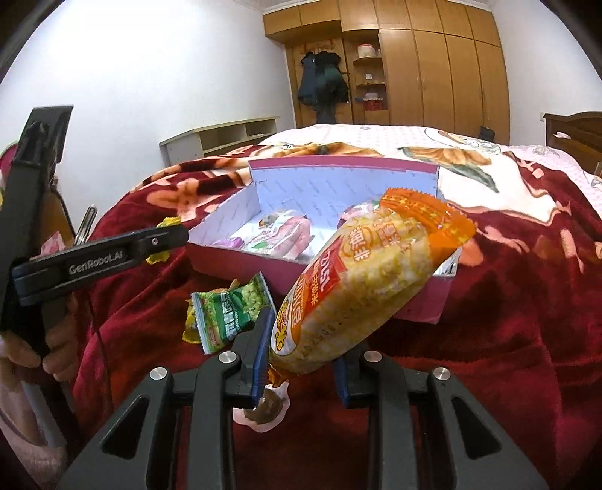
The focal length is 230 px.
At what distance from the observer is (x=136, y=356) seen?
16.4cm

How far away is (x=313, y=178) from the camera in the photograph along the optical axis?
31.3 centimetres

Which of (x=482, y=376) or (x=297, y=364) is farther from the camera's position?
(x=482, y=376)

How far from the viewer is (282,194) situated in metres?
0.35

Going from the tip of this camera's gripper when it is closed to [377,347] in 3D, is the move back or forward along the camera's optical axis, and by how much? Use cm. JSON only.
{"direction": "forward", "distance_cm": 3.6}

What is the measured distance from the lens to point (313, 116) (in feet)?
10.05

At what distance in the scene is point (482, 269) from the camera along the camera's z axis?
187 mm

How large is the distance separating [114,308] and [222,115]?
2.16 metres

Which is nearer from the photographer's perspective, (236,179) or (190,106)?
(236,179)

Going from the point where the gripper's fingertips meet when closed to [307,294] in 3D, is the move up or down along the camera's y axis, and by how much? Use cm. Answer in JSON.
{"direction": "up", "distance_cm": 2.2}

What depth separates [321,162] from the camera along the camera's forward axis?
0.962ft

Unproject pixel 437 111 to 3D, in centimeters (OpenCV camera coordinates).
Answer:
(157.2, -163.7, 195.9)

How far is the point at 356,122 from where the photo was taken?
2826 mm

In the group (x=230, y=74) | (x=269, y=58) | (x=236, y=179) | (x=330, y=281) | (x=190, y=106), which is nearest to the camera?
(x=330, y=281)

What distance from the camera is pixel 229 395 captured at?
2.52 inches

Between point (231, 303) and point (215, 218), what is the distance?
149 mm

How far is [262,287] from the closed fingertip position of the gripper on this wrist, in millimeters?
74

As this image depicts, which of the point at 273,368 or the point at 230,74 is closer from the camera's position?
the point at 273,368

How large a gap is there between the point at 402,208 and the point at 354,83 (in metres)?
3.46

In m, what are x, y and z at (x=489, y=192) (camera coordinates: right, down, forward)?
(0.416, -0.136, 0.375)

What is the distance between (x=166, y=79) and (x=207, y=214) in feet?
5.55

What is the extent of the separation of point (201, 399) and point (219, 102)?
2345 mm

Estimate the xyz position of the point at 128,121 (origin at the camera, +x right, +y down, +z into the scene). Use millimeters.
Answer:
(-1142, -870, 1014)

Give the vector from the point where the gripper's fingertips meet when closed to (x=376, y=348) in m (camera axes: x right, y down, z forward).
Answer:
(0.058, 0.038, 0.036)

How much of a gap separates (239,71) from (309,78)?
1198 mm

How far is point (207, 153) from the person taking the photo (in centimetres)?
136.0

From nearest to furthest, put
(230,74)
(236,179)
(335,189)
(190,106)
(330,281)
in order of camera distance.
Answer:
(330,281)
(335,189)
(236,179)
(190,106)
(230,74)
